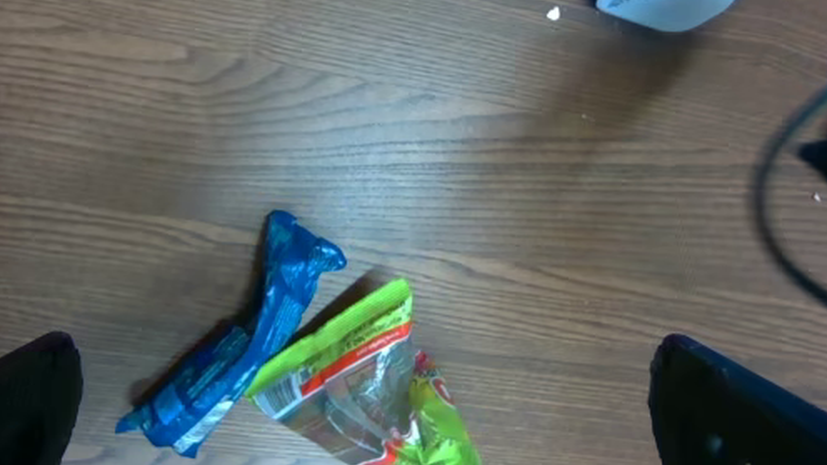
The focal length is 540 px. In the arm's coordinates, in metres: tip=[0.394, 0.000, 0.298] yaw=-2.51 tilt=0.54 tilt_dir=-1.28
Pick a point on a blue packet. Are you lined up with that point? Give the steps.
Blue packet: at (185, 407)
Going straight down, the gripper lands at: (277, 242)
Gap right in the image ≈ -0.056 m
Gap up in the image ≈ -0.104 m
Image right, in the arm's axes = (cos(yaw), sin(yaw)) = (cos(-2.51), sin(-2.51)) = (-0.807, -0.590)
Image up, in the arm's axes = (-sin(yaw), cos(yaw)) = (0.590, -0.807)
Move = gap right × image right + gap up × image up = -0.056 × (-0.807, -0.590) + (-0.104) × (0.590, -0.807) = (-0.016, 0.117) m
Target = tip + move = (0.394, 0.000) + (-0.016, 0.117) = (0.378, 0.117) m
Distance to move = √((-0.016)² + 0.117²) = 0.118 m
Lined up (within 0.02 m)? 0.118 ≥ 0.02, so no
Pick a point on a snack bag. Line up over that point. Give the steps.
Snack bag: at (349, 387)
Going straight down, the gripper lands at: (277, 242)
Gap right in the image ≈ 0.045 m
Gap up in the image ≈ -0.091 m
Image right, in the arm's axes = (cos(yaw), sin(yaw)) = (cos(-2.51), sin(-2.51)) = (-0.807, -0.590)
Image up, in the arm's axes = (-sin(yaw), cos(yaw)) = (0.590, -0.807)
Move = gap right × image right + gap up × image up = 0.045 × (-0.807, -0.590) + (-0.091) × (0.590, -0.807) = (-0.090, 0.047) m
Target = tip + move = (0.394, 0.000) + (-0.090, 0.047) = (0.304, 0.047) m
Distance to move = √((-0.090)² + 0.047²) = 0.102 m
Already lined up (within 0.02 m)? 0.102 ≥ 0.02, so no
